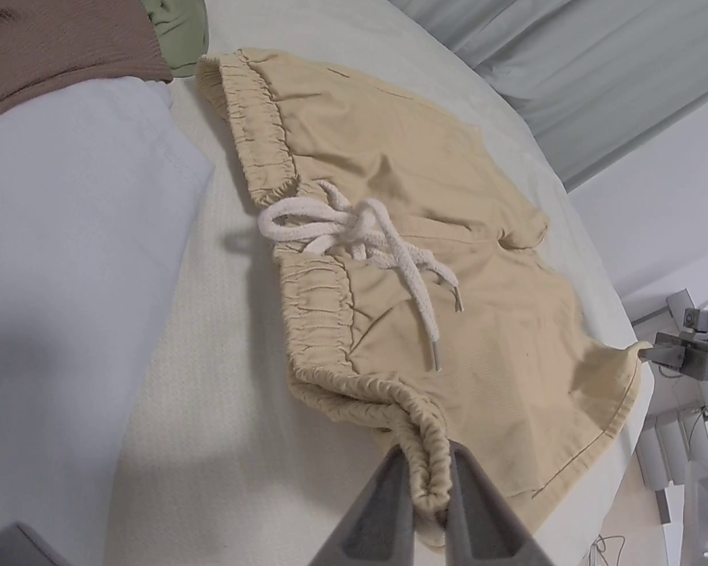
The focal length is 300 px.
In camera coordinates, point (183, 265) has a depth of 12.9 centimetres.
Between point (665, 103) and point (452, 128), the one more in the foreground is point (452, 128).
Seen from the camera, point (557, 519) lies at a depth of 17.2 centimetres.
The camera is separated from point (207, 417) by 10.7 centimetres.
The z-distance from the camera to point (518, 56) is 100.2 centimetres.
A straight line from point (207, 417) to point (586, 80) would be 187.4 centimetres long.
